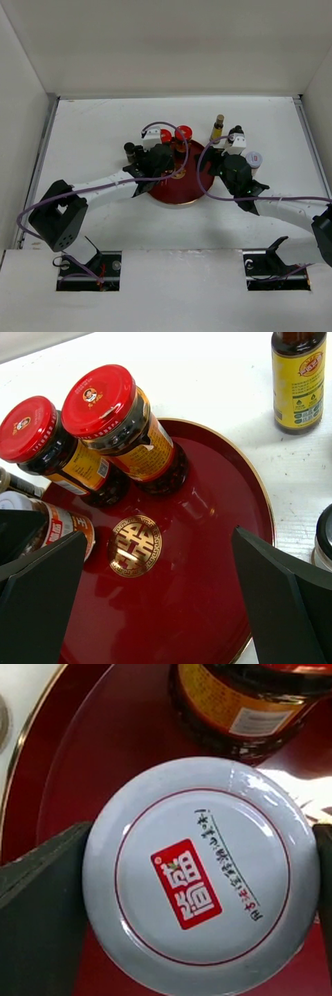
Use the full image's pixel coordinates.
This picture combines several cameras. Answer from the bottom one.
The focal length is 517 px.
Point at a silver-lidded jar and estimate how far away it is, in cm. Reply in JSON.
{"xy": [200, 877], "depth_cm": 12.6}
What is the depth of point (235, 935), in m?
0.125
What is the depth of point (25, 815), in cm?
22.3
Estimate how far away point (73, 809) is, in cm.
23.7
